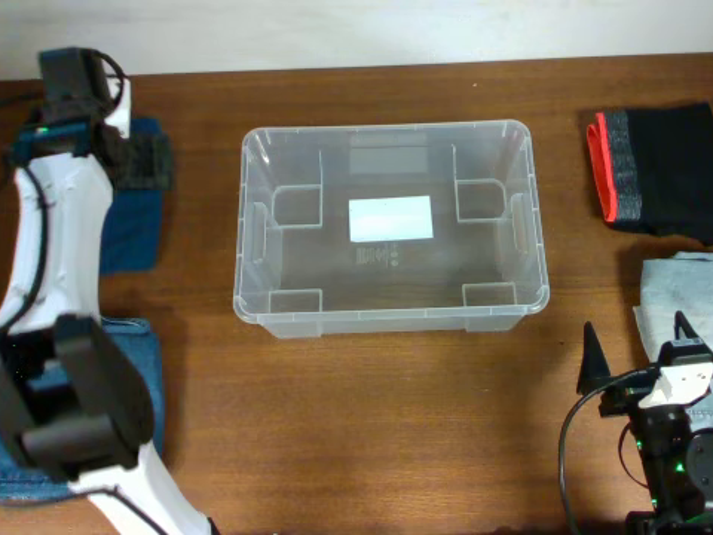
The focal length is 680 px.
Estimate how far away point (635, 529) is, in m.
0.705
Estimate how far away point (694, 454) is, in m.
0.603
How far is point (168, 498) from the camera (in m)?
0.616
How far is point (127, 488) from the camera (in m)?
0.553
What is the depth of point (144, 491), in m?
0.567
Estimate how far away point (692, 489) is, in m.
0.609
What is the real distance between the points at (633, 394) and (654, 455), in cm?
6.5
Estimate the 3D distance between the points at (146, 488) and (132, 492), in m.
0.011
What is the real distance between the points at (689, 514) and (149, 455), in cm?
48.3
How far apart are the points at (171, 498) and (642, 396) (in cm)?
47.1
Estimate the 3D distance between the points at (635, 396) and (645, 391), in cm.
1.2
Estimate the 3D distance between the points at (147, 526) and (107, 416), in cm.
15.1
